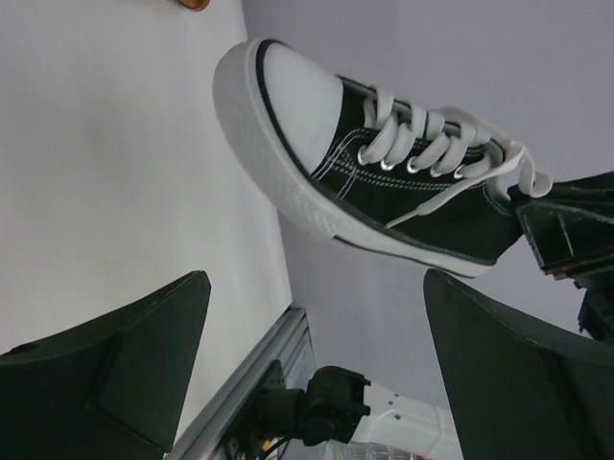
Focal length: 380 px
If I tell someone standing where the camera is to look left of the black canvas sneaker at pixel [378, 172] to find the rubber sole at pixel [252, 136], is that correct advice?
Yes.
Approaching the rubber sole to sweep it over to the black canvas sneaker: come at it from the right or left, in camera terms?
Left.
